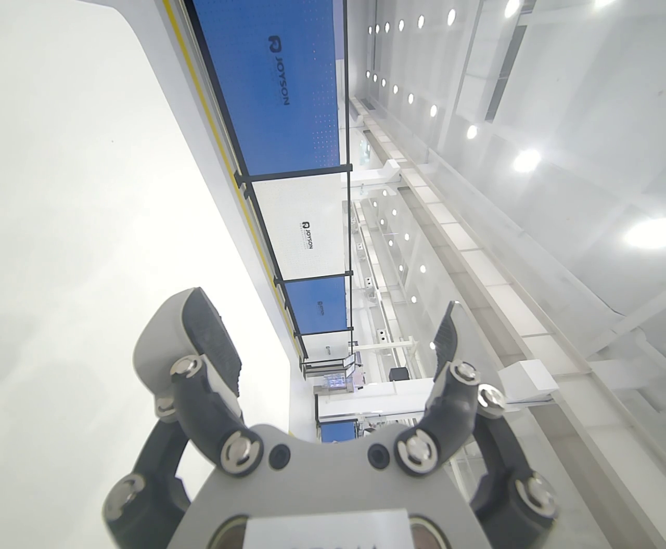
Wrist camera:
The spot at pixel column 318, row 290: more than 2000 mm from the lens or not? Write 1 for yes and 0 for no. 1
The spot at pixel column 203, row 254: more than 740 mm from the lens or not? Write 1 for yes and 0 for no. 0
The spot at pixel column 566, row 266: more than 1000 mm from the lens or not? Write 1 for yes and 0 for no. 1
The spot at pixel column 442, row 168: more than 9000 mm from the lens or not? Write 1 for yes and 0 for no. 0
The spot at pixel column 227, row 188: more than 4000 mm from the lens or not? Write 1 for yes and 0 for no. 0
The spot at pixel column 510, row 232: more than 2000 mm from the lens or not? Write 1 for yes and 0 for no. 1
